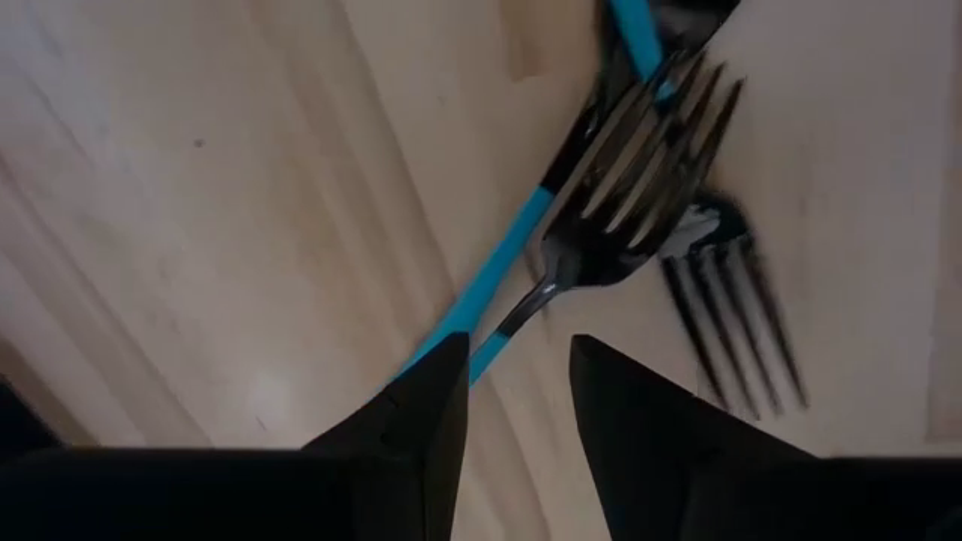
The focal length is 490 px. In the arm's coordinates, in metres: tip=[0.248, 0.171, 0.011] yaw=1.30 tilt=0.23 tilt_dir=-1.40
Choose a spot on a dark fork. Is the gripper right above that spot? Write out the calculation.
Dark fork: at (592, 253)
Spot straight below the gripper: (538, 316)
Offset right in the picture ≈ 0.012 m
Offset up in the picture ≈ 0.024 m
Picture right, in the arm's axes = (cos(yaw), sin(yaw)) = (cos(1.30), sin(1.30)) = (0.267, 0.964)
Picture up, in the arm's axes = (-sin(yaw), cos(yaw)) = (-0.964, 0.267)
Move = offset right * picture right + offset up * picture up = 0.012 * (0.267, 0.964) + 0.024 * (-0.964, 0.267) = (-0.020, 0.018) m
New position = tip + move = (0.248, 0.171) + (-0.020, 0.018) = (0.228, 0.189) m
Length of the move = sqrt((-0.020)^2 + 0.018^2) = 0.027 m
Lined up (within 0.02 m)? 0.027 >= 0.02, so no
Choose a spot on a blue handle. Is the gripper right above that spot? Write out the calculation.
Blue handle: at (462, 317)
Spot straight below the gripper: (538, 316)
Offset right in the picture ≈ -0.021 m
Offset up in the picture ≈ -0.003 m
Picture right, in the arm's axes = (cos(yaw), sin(yaw)) = (cos(1.30), sin(1.30)) = (0.267, 0.964)
Picture up, in the arm's axes = (-sin(yaw), cos(yaw)) = (-0.964, 0.267)
Move = offset right * picture right + offset up * picture up = -0.021 * (0.267, 0.964) + (-0.003) * (-0.964, 0.267) = (-0.003, -0.021) m
New position = tip + move = (0.248, 0.171) + (-0.003, -0.021) = (0.245, 0.150) m
Length of the move = sqrt((-0.003)^2 + (-0.021)^2) = 0.021 m
Lined up (within 0.02 m)? 0.021 >= 0.02, so no
